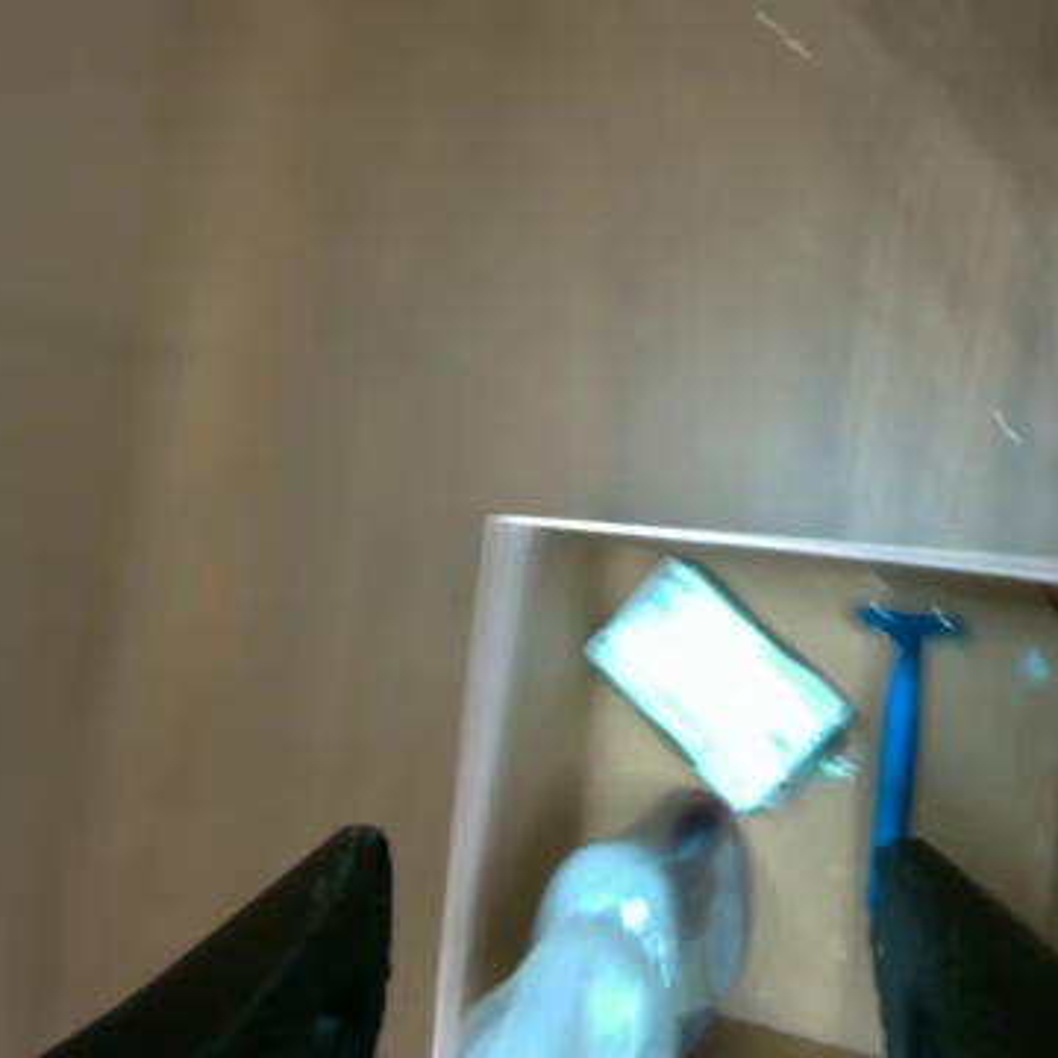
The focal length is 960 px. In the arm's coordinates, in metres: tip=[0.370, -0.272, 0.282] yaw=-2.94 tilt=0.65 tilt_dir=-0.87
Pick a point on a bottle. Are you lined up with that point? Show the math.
Bottle: at (630, 968)
Spot straight below the gripper: (894, 700)
Error right in the picture ≈ -0.066 m
Error up in the picture ≈ -0.072 m
Picture right, in the arm's axes = (cos(yaw), sin(yaw)) = (cos(-2.94), sin(-2.94)) = (-0.980, -0.200)
Picture up, in the arm's axes = (-sin(yaw), cos(yaw)) = (0.200, -0.980)
Move = error right × picture right + error up × picture up = -0.066 × (-0.980, -0.200) + (-0.072) × (0.200, -0.980) = (0.050, 0.084) m
Goal = tip + move = (0.370, -0.272) + (0.050, 0.084) = (0.420, -0.188) m
Length of the move = √(0.050² + 0.084²) = 0.098 m
Lined up (within 0.02 m)? 0.098 ≥ 0.02, so no
